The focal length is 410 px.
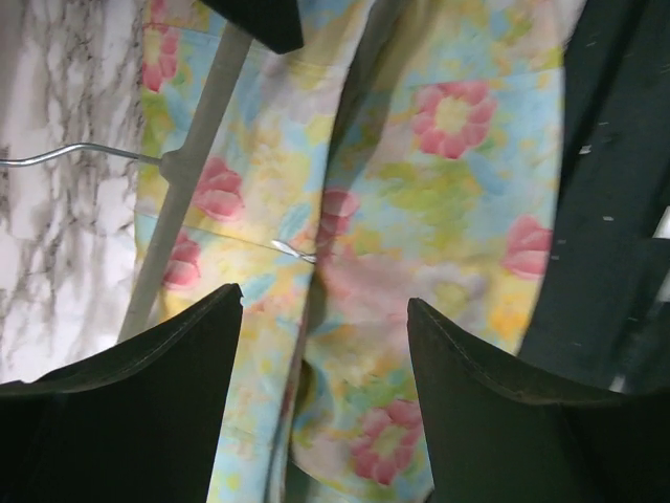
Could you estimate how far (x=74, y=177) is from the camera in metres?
0.315

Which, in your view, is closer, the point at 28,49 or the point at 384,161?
the point at 384,161

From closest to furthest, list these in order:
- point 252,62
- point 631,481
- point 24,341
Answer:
point 631,481, point 252,62, point 24,341

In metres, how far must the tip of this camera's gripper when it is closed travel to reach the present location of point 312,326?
0.069

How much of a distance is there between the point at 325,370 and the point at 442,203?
0.108 metres

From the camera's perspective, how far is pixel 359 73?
0.737ft

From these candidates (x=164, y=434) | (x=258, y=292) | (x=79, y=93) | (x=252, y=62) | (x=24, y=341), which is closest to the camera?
(x=164, y=434)

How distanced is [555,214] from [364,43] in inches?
5.41

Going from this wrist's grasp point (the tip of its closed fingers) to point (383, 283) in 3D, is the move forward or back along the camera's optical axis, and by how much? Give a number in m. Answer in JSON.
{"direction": "forward", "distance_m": 0.067}

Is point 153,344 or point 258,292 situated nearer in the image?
point 153,344

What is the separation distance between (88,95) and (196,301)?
198mm

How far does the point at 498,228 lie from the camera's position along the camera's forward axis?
221mm

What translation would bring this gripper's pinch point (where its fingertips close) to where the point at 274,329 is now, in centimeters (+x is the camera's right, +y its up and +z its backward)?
(-2.7, -2.0, -6.6)

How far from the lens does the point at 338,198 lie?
229 millimetres

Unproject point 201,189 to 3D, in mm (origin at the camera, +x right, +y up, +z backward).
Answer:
(-73, 36, -219)

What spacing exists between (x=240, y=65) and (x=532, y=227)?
6.51 inches

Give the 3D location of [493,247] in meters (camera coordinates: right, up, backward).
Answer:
(0.085, 0.005, -0.223)

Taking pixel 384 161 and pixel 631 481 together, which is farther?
pixel 384 161

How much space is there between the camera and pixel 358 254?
0.727 feet

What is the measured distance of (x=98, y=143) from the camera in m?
0.305

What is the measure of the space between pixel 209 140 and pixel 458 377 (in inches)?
5.84

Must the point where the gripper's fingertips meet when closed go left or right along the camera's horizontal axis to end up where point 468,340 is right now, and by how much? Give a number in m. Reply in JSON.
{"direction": "right", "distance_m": 0.039}

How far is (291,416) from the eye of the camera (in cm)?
20.9

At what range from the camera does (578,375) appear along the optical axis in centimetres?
21.9

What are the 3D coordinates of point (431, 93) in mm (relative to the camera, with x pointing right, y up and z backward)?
(52, 90, -227)

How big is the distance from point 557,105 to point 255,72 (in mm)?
154

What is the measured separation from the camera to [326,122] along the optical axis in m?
0.193
